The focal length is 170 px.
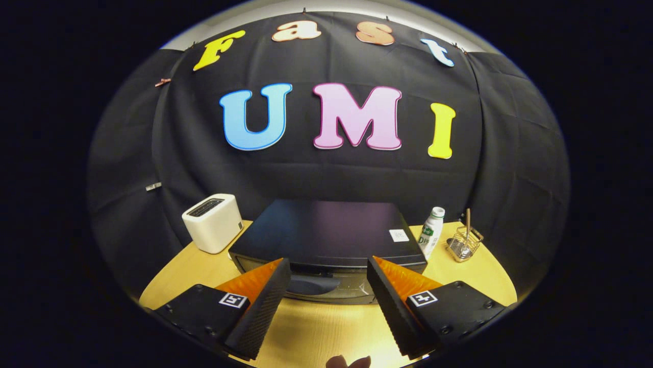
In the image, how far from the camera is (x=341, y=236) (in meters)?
0.272

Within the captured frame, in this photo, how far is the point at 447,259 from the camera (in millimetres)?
382

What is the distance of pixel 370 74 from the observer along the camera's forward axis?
1.671 ft

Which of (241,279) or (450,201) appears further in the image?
(450,201)

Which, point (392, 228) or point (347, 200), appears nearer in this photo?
point (392, 228)

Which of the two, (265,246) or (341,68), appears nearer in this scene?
(265,246)

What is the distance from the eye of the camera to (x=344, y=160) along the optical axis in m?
0.653

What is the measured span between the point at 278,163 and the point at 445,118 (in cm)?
80.3

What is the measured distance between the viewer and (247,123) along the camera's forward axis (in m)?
0.572

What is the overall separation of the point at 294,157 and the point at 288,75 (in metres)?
0.404

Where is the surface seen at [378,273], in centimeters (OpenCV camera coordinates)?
(3.6, 7.1, 10.9)

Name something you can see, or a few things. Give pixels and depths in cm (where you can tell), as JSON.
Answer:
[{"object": "black box-shaped toaster oven", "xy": [326, 240], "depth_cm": 26.1}, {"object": "dark handle", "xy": [310, 284], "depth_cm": 20.2}, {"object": "pale wooden counter", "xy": [317, 331]}]

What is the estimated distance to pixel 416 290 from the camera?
0.248 feet

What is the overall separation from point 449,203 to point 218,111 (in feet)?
4.131

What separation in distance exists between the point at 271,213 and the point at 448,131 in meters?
0.830

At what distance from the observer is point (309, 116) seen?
1.903 ft

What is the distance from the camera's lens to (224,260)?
1.343 feet

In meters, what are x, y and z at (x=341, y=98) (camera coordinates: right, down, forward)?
(0.041, -0.405, 0.554)
